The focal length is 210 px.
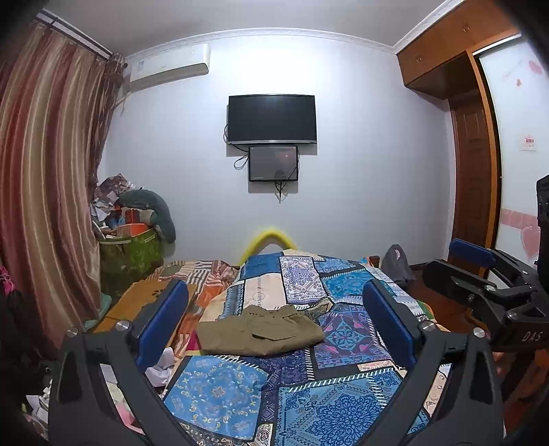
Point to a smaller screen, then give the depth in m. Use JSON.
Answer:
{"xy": [273, 163], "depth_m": 1.648}

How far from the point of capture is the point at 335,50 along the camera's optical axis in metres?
1.526

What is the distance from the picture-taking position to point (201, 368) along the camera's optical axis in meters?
0.377

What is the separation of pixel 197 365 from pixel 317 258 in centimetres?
80.3

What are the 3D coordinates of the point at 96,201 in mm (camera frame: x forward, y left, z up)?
(1369, 1592, 180)

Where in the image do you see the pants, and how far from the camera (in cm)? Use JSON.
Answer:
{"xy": [261, 331], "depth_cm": 51.3}

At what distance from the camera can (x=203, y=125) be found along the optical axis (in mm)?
1629

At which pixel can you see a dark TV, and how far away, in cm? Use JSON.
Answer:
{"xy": [271, 118], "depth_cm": 158.3}

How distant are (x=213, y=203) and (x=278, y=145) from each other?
73.2 centimetres

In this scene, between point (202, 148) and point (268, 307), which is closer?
point (268, 307)

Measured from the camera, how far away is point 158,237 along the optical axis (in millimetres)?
1681

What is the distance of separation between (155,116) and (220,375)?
2.072 meters

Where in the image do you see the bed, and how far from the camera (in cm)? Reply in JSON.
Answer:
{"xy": [220, 384], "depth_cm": 33.8}

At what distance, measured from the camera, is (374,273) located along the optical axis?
33.38 inches

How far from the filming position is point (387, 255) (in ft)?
6.109

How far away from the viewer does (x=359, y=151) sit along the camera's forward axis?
1.732 meters

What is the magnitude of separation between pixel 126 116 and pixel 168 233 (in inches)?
51.89

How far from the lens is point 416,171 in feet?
5.876

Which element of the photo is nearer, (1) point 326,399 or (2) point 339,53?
(1) point 326,399

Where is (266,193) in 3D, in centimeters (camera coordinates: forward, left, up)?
(176.4, 7.4, 23.6)

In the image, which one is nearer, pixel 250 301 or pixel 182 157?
pixel 250 301
